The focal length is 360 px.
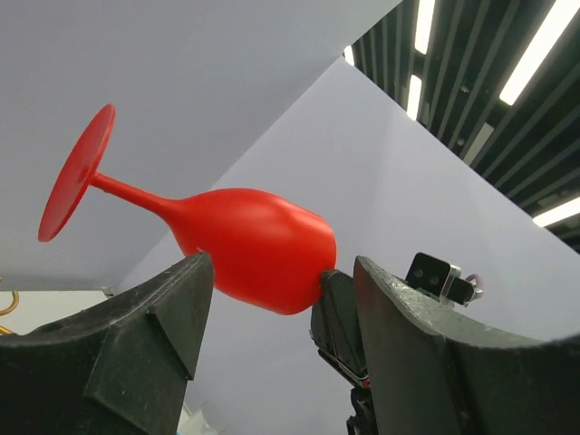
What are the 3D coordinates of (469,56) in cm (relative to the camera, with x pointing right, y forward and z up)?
(131.2, 261.7, 122.5)

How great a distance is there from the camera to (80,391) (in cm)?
6.0

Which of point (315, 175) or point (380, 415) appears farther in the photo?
point (315, 175)

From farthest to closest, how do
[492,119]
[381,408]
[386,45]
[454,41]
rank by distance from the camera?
[386,45]
[492,119]
[454,41]
[381,408]

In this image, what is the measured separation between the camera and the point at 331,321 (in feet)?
0.819

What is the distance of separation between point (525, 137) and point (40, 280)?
10.542ft

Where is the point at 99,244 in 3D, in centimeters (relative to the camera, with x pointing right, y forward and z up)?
(-47.7, 86.3, -5.7)

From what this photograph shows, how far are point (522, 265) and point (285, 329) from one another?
59.9 centimetres

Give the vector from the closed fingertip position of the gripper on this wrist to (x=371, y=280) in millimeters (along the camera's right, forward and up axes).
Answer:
(29, -38, -3)

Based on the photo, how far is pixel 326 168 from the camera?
967mm

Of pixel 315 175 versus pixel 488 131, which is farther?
pixel 488 131

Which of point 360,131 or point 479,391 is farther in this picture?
point 360,131

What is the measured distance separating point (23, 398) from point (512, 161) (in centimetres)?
369.7

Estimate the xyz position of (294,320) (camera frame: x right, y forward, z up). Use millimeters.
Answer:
(0, 890, -249)

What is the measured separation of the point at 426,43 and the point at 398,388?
132.29 inches

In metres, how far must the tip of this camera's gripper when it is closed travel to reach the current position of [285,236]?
0.074

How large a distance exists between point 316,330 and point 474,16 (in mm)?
2763

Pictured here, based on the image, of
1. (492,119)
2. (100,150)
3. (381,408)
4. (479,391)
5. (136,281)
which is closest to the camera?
(479,391)

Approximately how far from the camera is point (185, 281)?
0.364 feet

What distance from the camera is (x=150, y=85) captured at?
644 millimetres

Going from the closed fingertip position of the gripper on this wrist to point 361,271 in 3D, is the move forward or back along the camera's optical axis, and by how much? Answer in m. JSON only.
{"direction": "back", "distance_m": 0.021}

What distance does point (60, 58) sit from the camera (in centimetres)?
50.7

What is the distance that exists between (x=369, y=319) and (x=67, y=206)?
133mm

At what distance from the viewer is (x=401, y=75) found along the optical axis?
11.531 ft

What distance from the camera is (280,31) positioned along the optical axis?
0.772 metres

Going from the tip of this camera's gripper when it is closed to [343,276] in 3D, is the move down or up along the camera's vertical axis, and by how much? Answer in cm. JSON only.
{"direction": "down", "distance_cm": 2.2}

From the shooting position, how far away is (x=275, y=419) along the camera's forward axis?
85.0 centimetres
